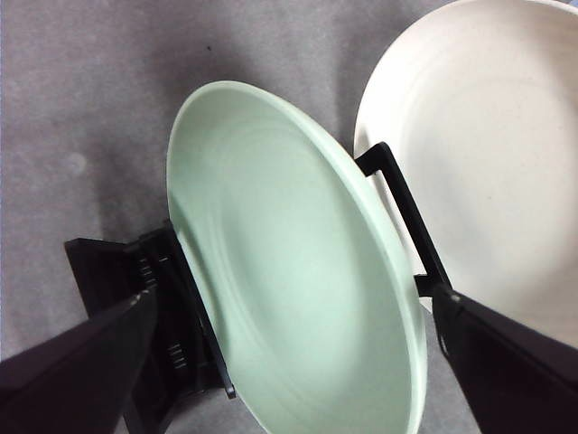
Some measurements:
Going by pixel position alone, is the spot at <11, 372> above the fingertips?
no
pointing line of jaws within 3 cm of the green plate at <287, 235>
yes
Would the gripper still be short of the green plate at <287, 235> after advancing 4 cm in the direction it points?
yes
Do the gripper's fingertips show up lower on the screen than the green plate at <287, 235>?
yes
